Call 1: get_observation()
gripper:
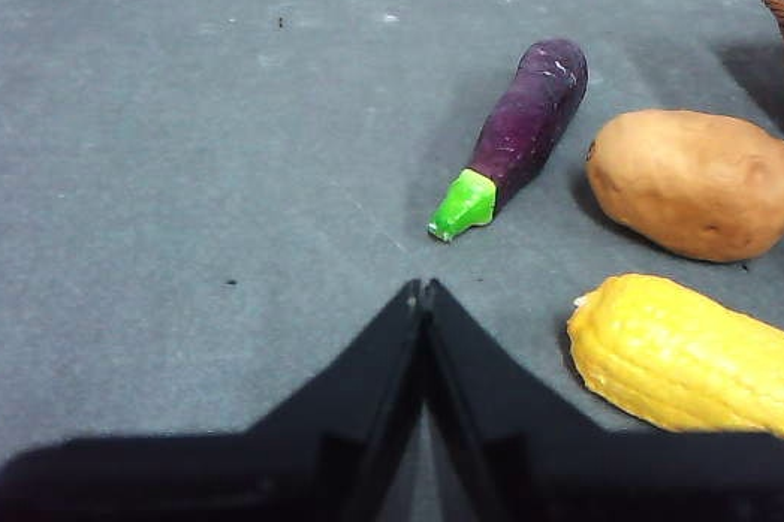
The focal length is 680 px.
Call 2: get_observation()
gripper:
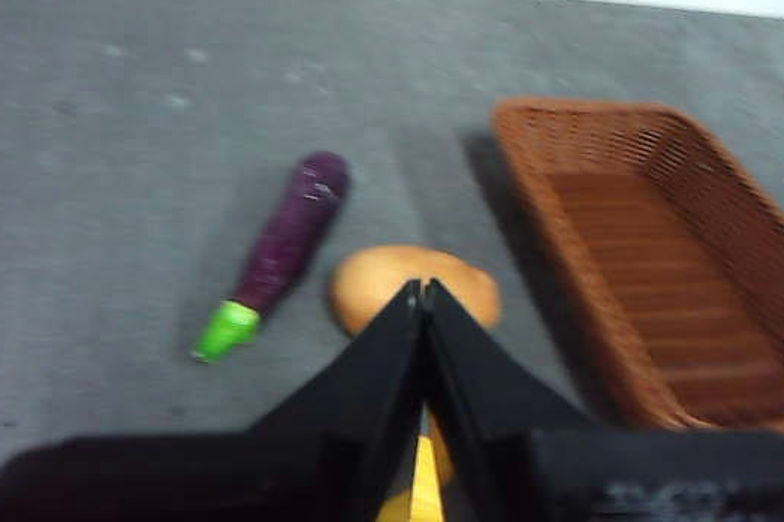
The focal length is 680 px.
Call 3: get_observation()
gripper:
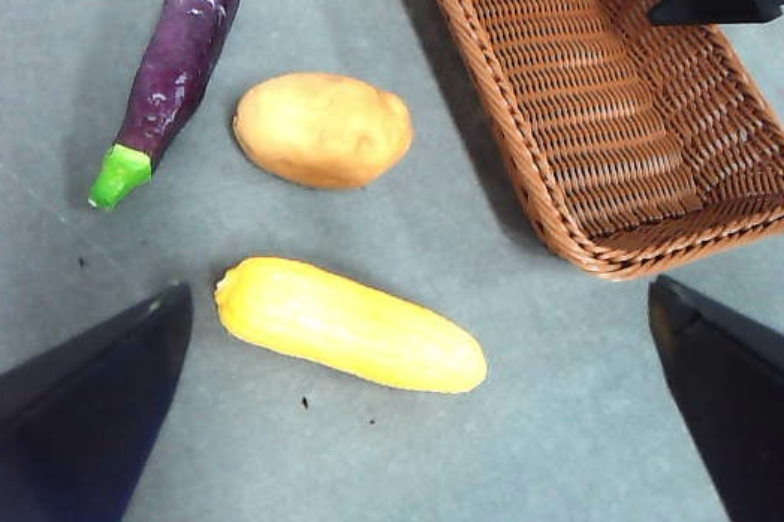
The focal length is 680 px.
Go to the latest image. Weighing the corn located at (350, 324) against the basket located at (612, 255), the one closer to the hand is the corn.
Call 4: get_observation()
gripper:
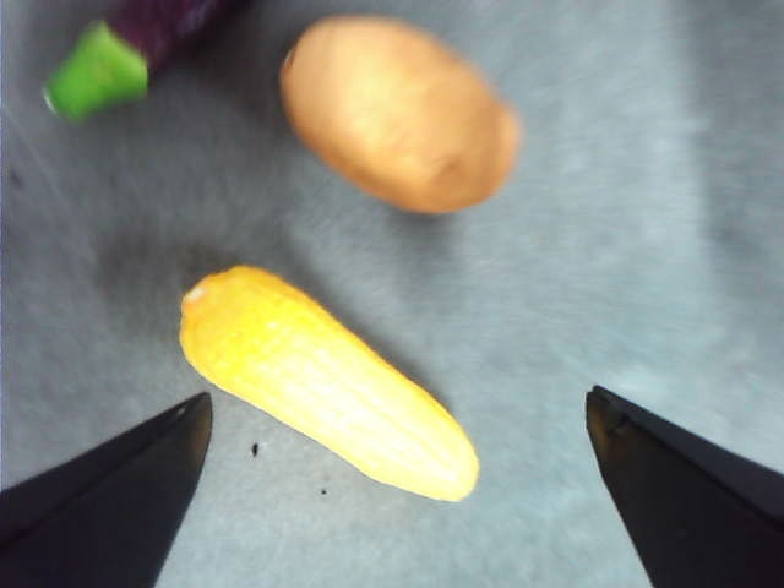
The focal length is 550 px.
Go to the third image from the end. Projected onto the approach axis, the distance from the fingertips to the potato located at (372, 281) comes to two hundred three millimetres.
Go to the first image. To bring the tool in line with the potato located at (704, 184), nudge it right.
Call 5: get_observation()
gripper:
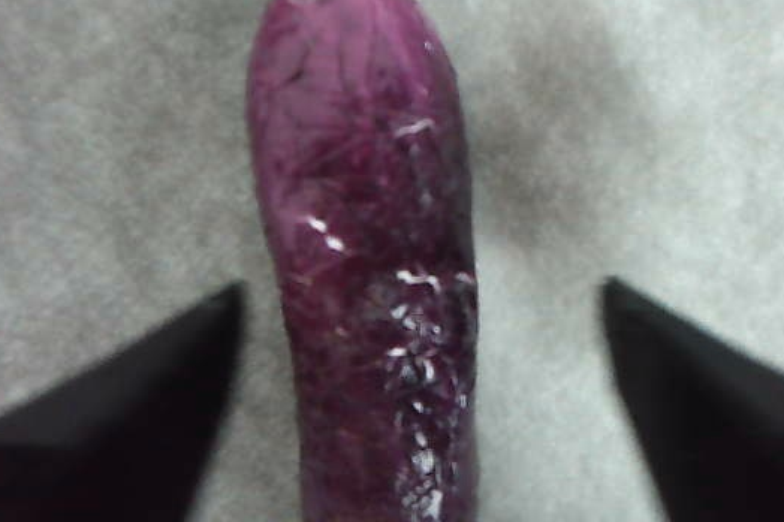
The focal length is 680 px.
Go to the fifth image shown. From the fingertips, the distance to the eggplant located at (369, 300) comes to twenty-five millimetres.
